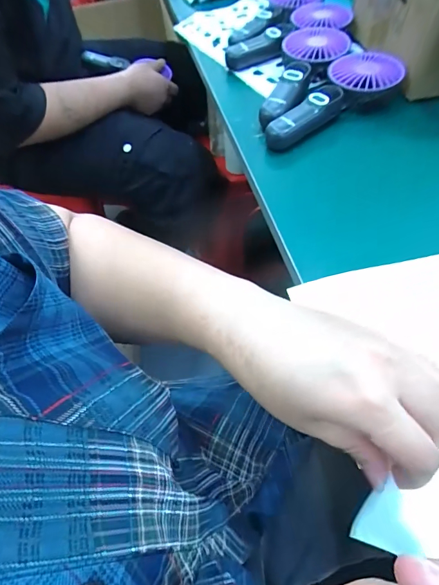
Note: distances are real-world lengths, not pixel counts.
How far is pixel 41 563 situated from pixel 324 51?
52.1cm

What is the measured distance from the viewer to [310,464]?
34.8 centimetres

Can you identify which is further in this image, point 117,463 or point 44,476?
point 117,463

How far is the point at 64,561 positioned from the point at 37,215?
219 mm

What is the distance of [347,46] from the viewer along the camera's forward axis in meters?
0.44

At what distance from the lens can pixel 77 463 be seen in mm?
155

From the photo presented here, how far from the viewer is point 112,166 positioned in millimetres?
684

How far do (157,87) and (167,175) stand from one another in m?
0.20

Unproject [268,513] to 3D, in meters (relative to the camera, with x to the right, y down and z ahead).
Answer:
(0.042, 0.188, 0.308)

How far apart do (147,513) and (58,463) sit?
54mm

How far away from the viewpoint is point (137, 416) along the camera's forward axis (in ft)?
0.63

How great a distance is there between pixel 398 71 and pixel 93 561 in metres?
0.52

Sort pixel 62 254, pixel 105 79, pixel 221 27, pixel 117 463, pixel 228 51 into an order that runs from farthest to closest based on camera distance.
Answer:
pixel 105 79
pixel 221 27
pixel 228 51
pixel 62 254
pixel 117 463

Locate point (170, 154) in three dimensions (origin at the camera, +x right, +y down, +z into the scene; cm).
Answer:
(-9.3, -26.2, 68.7)

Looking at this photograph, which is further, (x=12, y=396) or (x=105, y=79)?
(x=105, y=79)

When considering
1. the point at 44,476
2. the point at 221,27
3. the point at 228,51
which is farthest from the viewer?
the point at 221,27

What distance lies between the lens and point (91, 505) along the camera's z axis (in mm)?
154

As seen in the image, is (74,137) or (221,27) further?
(74,137)

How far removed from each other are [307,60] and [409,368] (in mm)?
408

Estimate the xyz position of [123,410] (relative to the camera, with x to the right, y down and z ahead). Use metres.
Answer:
(-0.050, 0.061, 0.187)

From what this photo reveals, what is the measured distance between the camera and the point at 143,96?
0.73m

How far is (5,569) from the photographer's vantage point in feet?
0.41

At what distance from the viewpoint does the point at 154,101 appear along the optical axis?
750 mm
